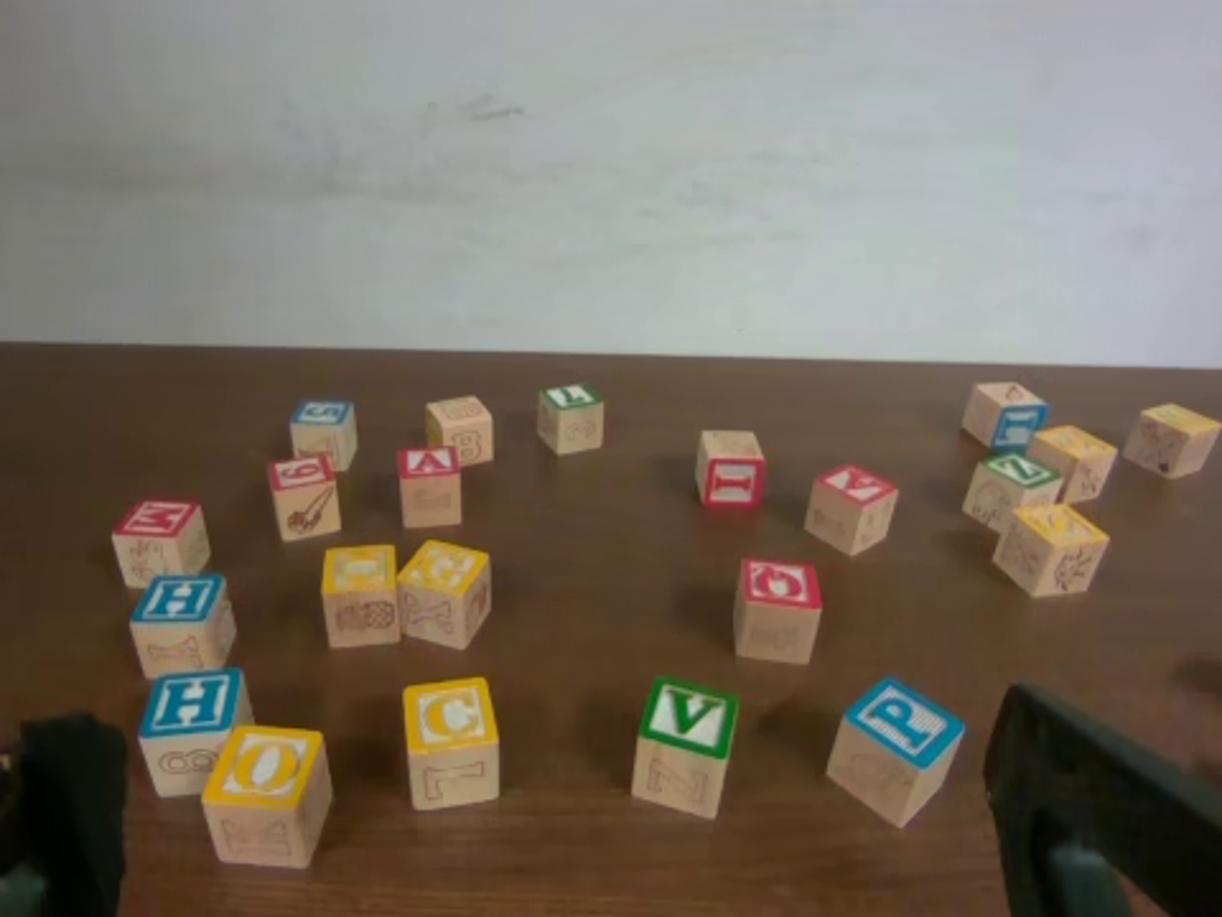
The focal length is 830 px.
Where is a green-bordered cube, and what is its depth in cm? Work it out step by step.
Pixel: (691, 714)
Endpoints: (671, 807), (697, 687)
Apparent span = √((697 − 671)² + (807 − 687)²) = 123 px
True span ≈ 4.1 cm
Distance from the camera = focal length × true span ÷ apparent span = 830 × 4.1 ÷ 123 = 27.7 cm
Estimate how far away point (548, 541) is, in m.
0.422
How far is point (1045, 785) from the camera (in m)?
0.083
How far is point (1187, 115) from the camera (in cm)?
53.1
